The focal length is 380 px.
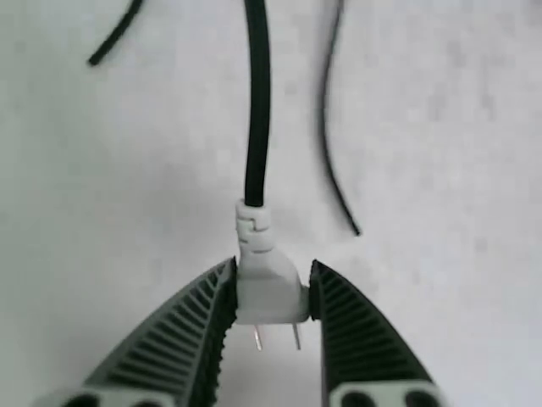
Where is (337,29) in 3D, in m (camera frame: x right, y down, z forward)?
(0.029, -0.066, 0.150)

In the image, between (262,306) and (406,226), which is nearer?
(262,306)

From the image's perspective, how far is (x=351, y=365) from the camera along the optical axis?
0.09 metres

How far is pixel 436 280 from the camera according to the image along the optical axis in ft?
0.56

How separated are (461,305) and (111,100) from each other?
17.8 cm

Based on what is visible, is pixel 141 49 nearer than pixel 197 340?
No

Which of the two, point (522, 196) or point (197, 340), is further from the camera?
point (522, 196)

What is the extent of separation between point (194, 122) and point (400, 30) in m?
0.09

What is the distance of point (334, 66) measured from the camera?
154 millimetres

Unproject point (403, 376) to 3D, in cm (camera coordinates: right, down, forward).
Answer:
(3.0, 3.8, 8.3)

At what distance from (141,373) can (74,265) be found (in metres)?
0.12

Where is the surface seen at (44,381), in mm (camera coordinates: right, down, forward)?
(-117, 97, 207)

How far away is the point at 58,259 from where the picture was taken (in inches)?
7.38

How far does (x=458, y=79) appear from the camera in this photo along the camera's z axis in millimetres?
151

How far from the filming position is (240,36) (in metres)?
0.15

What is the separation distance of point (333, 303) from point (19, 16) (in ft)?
0.55

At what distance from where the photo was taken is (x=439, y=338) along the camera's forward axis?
0.579ft

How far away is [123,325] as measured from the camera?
0.20 m

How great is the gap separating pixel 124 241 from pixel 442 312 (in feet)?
0.49

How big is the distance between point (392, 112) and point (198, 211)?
0.304 feet

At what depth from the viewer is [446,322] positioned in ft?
0.57
